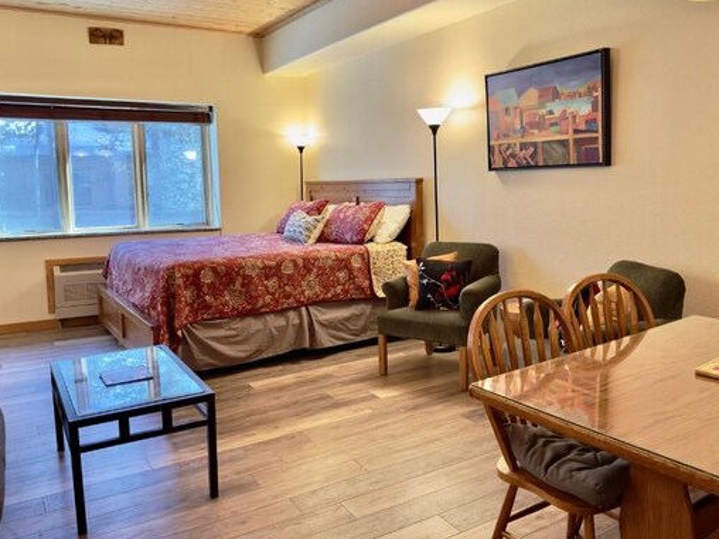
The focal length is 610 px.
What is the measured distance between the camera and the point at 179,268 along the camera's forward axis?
3.75m

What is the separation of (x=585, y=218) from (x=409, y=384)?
144cm

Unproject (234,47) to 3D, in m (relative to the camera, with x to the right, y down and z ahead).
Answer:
(-1.27, -2.25, 6.06)

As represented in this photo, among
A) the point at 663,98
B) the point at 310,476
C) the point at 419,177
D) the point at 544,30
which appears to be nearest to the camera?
the point at 310,476

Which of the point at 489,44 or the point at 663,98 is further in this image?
the point at 489,44

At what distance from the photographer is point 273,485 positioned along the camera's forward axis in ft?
8.28

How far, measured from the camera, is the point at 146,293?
397 cm

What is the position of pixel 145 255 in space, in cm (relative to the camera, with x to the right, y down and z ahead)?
(-153, -10, 435)

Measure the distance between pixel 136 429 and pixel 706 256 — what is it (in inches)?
118

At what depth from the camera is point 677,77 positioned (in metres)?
3.00

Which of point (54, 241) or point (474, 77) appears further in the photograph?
point (54, 241)

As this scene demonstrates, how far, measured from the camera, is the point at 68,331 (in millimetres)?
5380

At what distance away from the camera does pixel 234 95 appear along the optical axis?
242 inches

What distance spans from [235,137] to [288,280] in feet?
8.66

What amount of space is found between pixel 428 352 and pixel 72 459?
2555 mm

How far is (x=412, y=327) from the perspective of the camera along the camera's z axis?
12.1 feet

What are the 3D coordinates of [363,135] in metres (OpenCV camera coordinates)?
(0.03, -1.23, 5.50)

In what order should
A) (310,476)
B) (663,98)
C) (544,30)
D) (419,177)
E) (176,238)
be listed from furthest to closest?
(176,238), (419,177), (544,30), (663,98), (310,476)

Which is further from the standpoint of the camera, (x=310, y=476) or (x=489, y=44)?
(x=489, y=44)

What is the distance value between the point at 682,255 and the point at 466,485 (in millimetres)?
1656

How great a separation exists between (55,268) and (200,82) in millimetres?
2213

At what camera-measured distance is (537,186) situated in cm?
384

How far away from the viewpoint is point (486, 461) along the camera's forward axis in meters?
2.66
